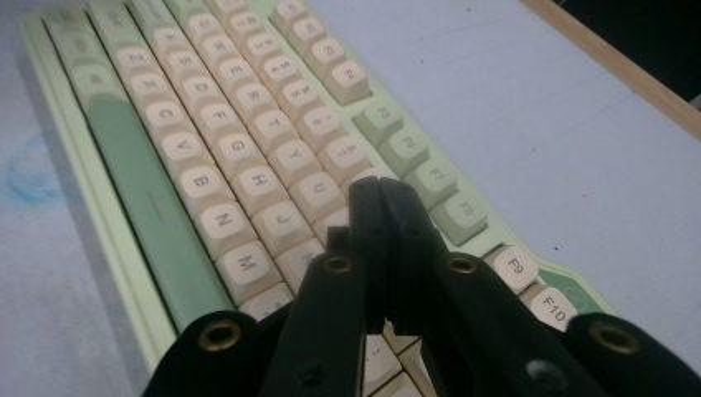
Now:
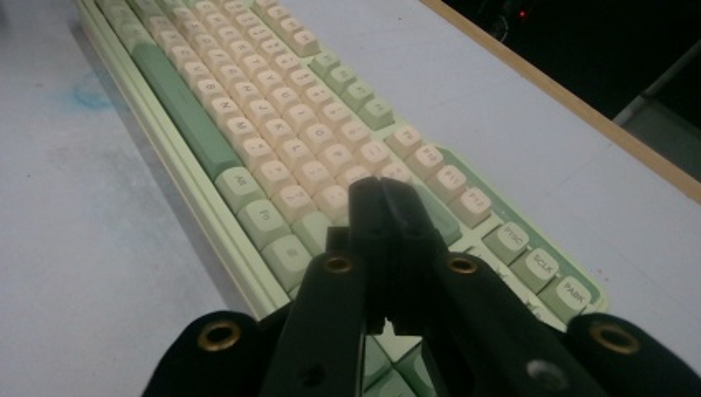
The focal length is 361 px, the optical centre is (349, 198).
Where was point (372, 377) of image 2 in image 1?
out of view
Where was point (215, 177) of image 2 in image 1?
hidden
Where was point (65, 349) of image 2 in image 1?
out of view
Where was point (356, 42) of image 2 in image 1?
[413, 52]
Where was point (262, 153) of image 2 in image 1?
hidden
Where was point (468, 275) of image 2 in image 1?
on the gripper
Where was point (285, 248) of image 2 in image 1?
out of view
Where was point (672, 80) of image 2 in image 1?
out of view
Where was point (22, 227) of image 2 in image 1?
out of view
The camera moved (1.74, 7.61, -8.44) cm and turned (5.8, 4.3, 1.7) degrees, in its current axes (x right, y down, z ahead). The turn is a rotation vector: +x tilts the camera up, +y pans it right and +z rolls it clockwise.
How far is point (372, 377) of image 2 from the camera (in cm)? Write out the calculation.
In image 1: out of view, so can't triangulate
Depth ≈ 13.6 cm
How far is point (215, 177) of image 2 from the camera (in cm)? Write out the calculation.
In image 1: hidden, so can't triangulate
Depth ≈ 18.2 cm
